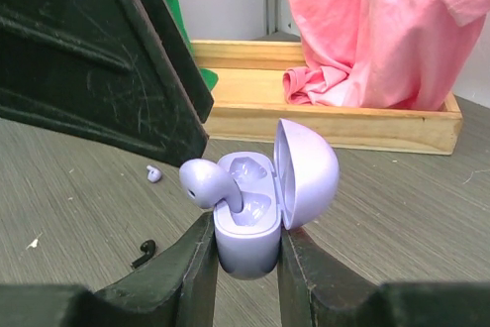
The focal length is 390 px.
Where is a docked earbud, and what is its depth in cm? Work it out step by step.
Pixel: (209, 185)
Endpoints: (186, 162), (236, 212)
Apparent size = sqrt((236 - 186)^2 + (212 - 162)^2) = 71 px
Real size: about 2.2 cm
Depth = focal length * real size / apparent size = 390 * 2.2 / 71 = 12.1 cm
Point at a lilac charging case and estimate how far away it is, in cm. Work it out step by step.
Pixel: (285, 193)
Endpoints: (217, 246), (317, 134)
Apparent size = sqrt((317 - 217)^2 + (246 - 134)^2) = 150 px
Real size: about 4.5 cm
Depth = focal length * real size / apparent size = 390 * 4.5 / 150 = 11.7 cm
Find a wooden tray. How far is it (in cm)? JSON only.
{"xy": [250, 104], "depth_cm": 49.6}
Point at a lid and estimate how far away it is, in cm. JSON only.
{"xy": [305, 161], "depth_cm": 11.1}
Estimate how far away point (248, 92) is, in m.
0.626
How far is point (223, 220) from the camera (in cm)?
11.5
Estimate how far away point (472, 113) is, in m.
0.557
